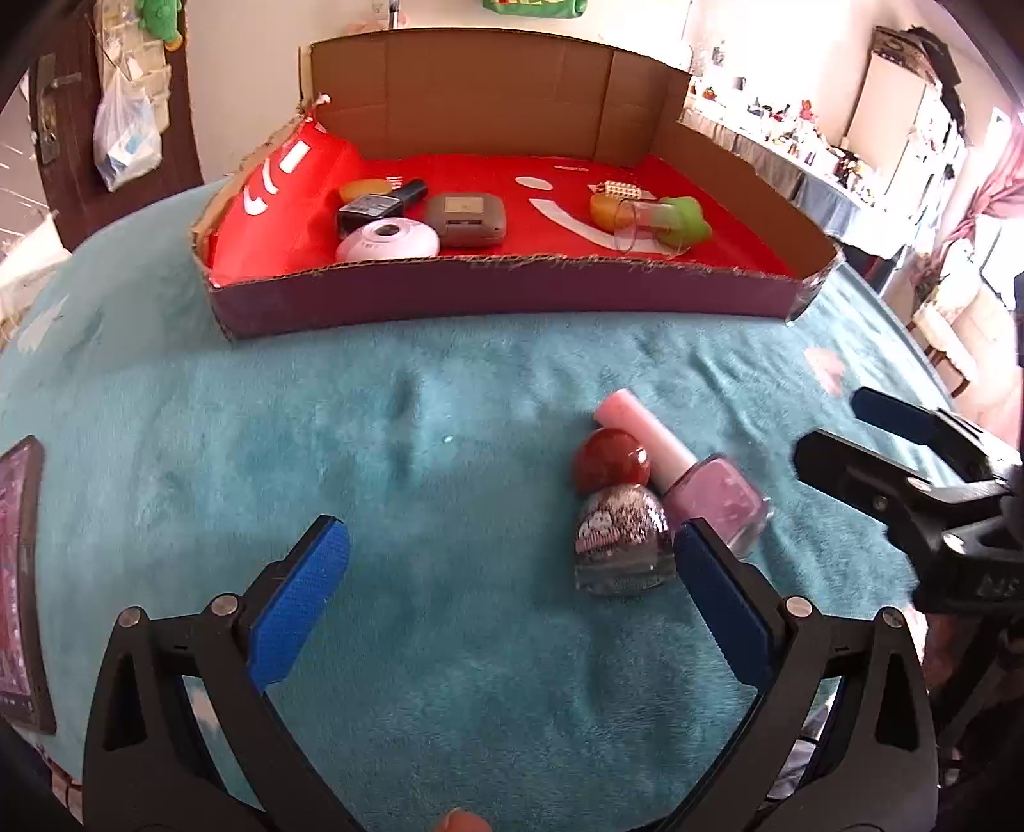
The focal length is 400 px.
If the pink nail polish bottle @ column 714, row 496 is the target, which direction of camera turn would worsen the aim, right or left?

Left.

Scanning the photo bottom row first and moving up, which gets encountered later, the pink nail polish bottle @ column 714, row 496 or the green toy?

The green toy.

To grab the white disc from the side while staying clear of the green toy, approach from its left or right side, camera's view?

Left.

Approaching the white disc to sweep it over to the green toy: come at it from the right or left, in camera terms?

Left.

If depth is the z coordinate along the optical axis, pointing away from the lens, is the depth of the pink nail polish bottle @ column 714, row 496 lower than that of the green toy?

Yes.

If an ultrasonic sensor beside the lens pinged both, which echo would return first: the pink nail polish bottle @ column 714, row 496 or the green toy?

The pink nail polish bottle.

